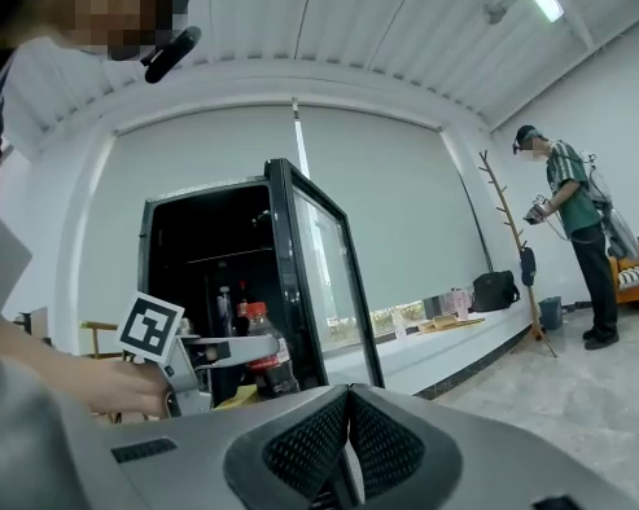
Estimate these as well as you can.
depth diff the spot at (410, 303) - the spot at (283, 290): 86 centimetres.
the spot at (357, 355) observed depth: 56 centimetres.
the spot at (351, 223) depth estimate: 134 centimetres.
